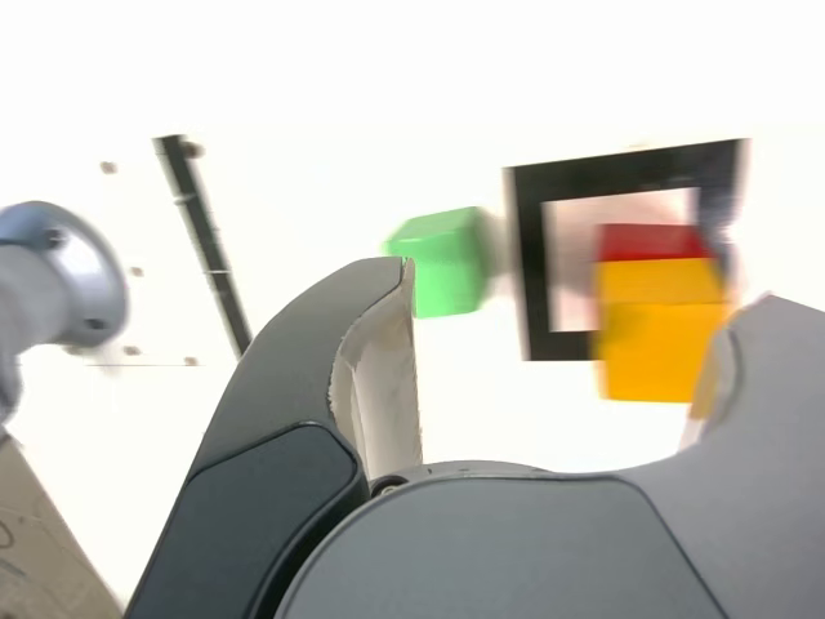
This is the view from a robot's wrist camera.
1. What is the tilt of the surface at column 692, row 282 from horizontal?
approx. 88°
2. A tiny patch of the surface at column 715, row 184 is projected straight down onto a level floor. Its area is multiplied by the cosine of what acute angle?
approx. 1°
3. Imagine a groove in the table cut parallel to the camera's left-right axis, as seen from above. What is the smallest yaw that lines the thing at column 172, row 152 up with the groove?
approx. 79°
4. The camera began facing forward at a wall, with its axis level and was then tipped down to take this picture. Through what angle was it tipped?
approx. 59°
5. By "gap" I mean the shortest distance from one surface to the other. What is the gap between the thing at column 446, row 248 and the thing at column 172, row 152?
approx. 5 in
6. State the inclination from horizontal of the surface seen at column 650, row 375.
approx. 1°
